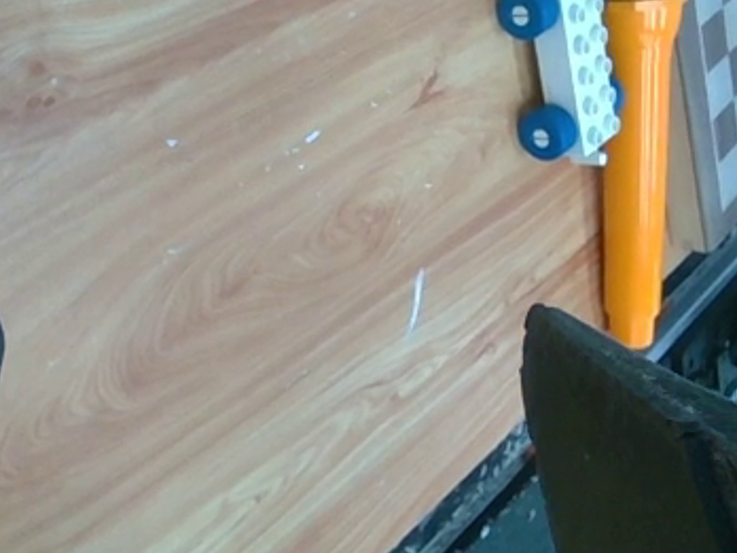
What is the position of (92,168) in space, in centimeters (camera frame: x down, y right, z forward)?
(-3.7, -9.4, 30.2)

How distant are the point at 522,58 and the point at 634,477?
15.31 inches

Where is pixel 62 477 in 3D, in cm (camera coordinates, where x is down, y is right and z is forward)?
(7.0, -10.7, 31.5)

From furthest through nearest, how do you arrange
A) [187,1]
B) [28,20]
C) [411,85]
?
1. [411,85]
2. [187,1]
3. [28,20]

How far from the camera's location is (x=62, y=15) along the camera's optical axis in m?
0.28

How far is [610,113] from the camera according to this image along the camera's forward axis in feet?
1.60

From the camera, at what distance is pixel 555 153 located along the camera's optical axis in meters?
0.47

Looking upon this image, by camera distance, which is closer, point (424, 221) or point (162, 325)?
point (162, 325)

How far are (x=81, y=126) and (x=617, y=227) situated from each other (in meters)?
0.34

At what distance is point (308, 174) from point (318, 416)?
0.11m

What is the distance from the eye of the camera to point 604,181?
0.53 meters

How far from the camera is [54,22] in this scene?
0.28 m

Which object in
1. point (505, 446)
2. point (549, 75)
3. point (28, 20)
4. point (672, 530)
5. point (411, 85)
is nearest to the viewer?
point (672, 530)

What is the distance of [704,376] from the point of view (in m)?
0.67

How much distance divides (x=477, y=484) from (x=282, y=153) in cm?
23.5

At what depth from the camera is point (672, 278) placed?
2.104ft

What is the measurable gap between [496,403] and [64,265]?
0.28 m

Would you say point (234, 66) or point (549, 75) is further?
point (549, 75)

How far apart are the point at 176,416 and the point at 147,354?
0.098ft

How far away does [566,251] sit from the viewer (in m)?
0.53

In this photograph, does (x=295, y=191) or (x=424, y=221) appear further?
(x=424, y=221)

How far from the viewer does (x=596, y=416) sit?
12.1cm

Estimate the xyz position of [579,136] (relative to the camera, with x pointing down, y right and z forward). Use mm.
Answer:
(-71, 104, 471)
